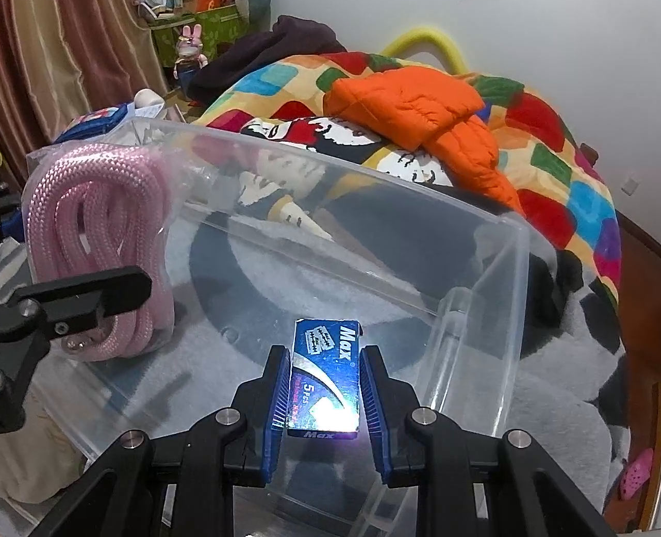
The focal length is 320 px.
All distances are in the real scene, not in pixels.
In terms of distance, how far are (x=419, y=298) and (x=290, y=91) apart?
0.62 metres

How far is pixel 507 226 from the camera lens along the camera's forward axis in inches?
5.05

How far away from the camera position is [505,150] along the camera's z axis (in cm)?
53.5

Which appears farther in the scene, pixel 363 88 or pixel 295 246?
pixel 363 88

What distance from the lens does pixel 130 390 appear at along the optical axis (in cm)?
14.7

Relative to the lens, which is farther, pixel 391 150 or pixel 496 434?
pixel 391 150

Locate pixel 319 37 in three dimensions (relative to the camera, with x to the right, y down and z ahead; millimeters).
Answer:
(-24, -645, 720)

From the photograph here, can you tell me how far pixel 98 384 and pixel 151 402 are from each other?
0.04 metres

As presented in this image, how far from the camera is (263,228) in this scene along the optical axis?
0.695 ft

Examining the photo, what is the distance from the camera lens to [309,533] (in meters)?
0.11

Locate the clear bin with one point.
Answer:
(481, 265)

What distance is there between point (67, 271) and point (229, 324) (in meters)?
0.10

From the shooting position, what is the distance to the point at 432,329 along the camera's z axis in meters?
0.18

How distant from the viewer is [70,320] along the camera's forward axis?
72mm

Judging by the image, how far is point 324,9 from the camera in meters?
1.25

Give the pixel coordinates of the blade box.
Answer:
[325,379]

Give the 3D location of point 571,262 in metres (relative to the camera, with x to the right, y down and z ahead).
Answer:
(0.315, -0.011, 0.329)

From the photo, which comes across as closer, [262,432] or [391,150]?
[262,432]

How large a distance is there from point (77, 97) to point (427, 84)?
65.92 inches
